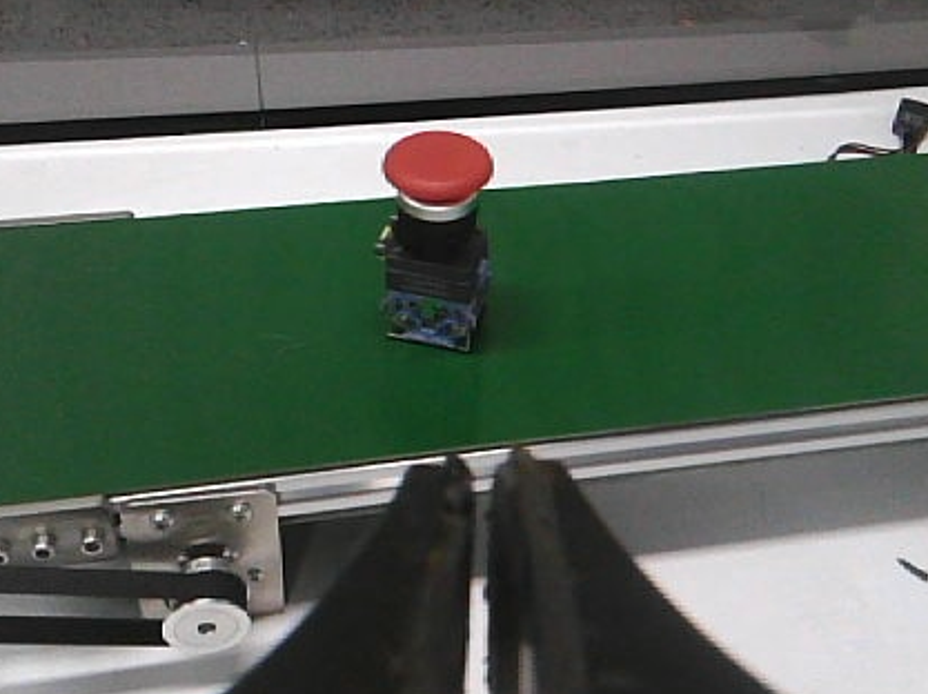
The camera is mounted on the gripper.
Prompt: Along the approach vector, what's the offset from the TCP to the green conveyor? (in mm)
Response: 273 millimetres.

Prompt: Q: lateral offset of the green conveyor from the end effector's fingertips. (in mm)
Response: 131 millimetres left.

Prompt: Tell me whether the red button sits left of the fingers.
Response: Yes.

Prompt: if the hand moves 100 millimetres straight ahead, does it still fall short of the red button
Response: Yes.

